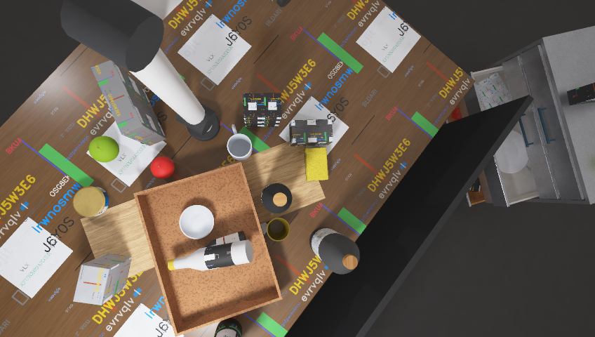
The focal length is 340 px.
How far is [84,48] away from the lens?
100.4 centimetres

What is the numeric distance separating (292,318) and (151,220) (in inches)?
19.96

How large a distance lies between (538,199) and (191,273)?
155.6cm

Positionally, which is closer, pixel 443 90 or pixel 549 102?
pixel 443 90

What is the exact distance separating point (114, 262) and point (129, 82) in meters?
0.47

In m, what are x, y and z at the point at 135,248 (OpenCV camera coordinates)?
(-0.468, 0.232, 0.986)

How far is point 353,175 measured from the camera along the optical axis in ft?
3.53

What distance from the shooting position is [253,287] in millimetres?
1015

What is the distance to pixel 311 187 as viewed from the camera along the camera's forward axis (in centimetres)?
105.8

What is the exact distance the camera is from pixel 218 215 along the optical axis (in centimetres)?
101.6

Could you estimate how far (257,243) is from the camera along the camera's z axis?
3.362 feet

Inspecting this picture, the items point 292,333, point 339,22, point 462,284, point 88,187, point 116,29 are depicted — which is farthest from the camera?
point 462,284

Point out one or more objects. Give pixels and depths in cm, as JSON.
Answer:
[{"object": "box", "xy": [311, 133], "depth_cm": 99.2}, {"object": "bottle", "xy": [335, 250], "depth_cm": 79.3}]

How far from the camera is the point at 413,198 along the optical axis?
1.26m

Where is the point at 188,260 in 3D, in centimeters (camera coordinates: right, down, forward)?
(-29.3, 24.8, 91.8)

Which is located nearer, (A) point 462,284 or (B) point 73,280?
(B) point 73,280

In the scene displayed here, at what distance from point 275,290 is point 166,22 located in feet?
2.86

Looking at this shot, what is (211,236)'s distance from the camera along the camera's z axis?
1.01 m
